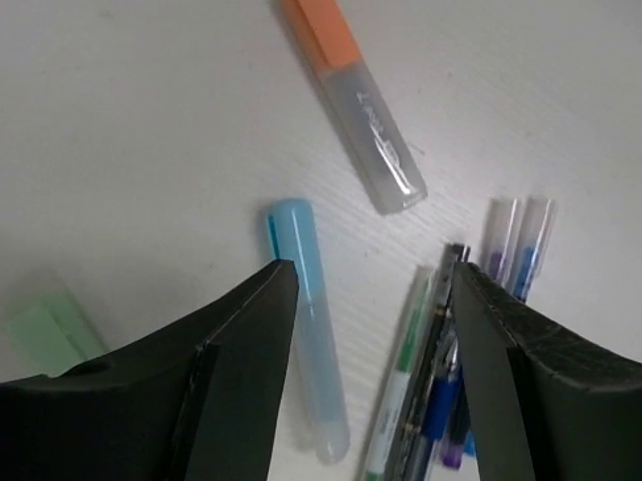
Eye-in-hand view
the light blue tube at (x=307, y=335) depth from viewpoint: 22.8 cm
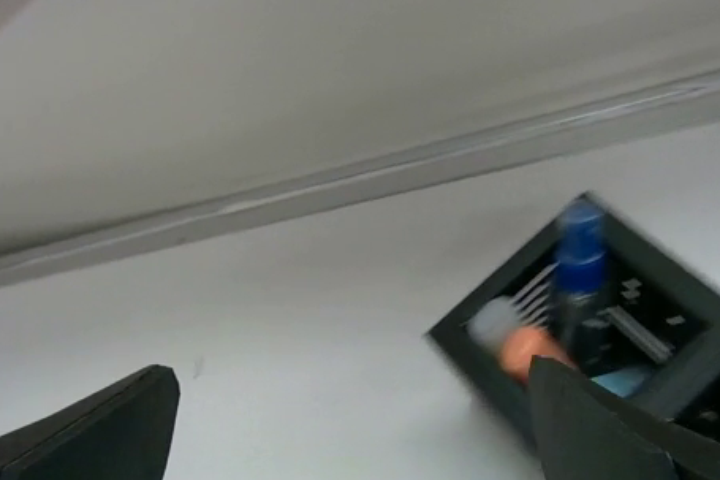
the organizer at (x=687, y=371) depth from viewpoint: 25.6 cm
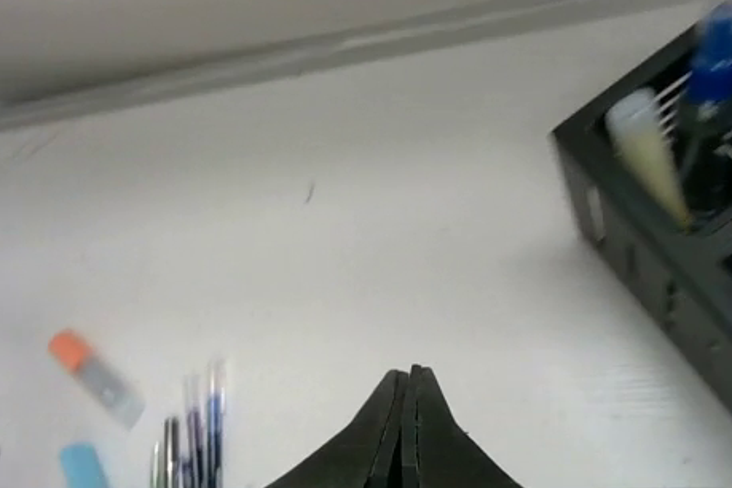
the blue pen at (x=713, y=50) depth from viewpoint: 28.4 cm
